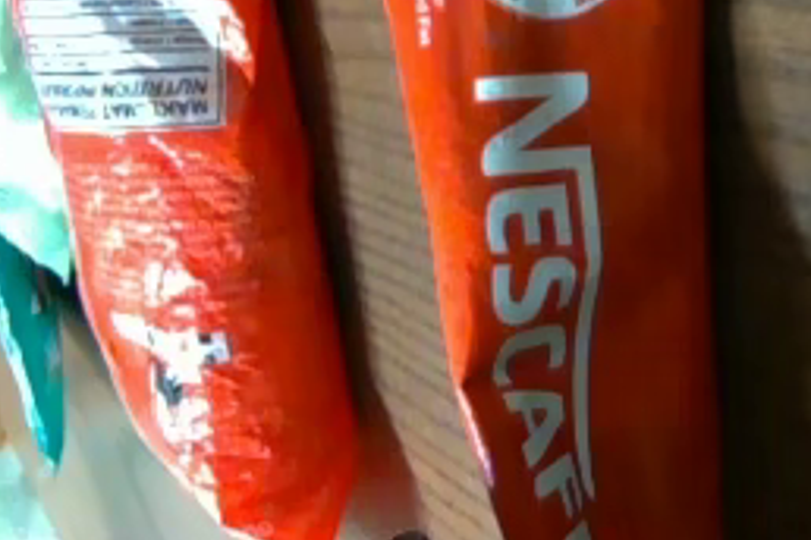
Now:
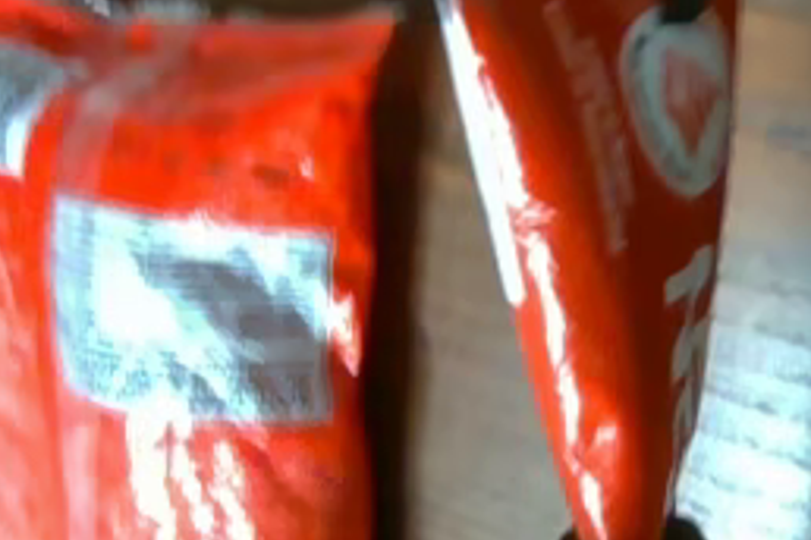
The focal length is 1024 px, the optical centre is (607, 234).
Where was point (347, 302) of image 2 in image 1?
[227, 2]
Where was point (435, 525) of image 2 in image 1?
[368, 251]
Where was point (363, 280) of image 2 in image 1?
out of view
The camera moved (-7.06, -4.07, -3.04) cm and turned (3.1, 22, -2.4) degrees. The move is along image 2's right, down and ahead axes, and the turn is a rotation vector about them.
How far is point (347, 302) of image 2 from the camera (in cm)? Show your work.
In image 1: (227, 2)
Lens distortion: small
Without the rotation = (227, 2) rotated by (-3.1, -22, 2.4) degrees = (-304, -22)
Disparity in x = -304 − 347 = -651 px
Pixels from centre = -304 − 607 = -911 px
Depth = (focal length × move right − pixels from centre × move ahead) / disparity = (1024 × (-7.06) − (-911) × (-3.04)) / (-651) = (-7229.44 − 2769.44) / (-651) = -9998.88 / (-651) = 15.4 cm
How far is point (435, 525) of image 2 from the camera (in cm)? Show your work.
In image 1: (368, 251)
Lens distortion: small
Without the rotation = (368, 251) rotated by (-3.1, -22, 2.4) degrees = (-117, 294)
Disparity in x = -117 − 435 = -552 px
Pixels from centre = -117 − 607 = -724 px
Depth = (focal length × move right − pixels from centre × move ahead) / disparity = (1024 × (-7.06) − (-724) × (-3.04)) / (-552) = (-7229.44 − 2200.96) / (-552) = -9430.4 / (-552) = 17.1 cm
